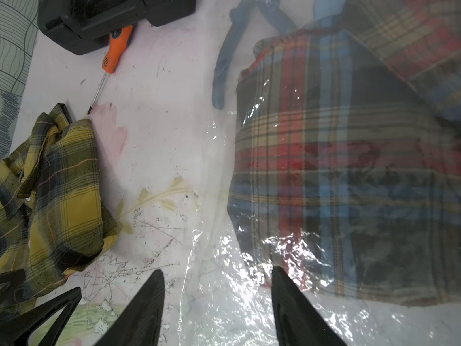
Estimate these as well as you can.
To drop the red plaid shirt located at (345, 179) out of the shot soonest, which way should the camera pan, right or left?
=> left
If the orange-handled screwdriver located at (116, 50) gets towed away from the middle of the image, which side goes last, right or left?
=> right
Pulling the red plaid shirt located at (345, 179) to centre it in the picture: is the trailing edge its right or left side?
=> right
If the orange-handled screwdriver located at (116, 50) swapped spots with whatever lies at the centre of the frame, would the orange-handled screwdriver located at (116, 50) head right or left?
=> right
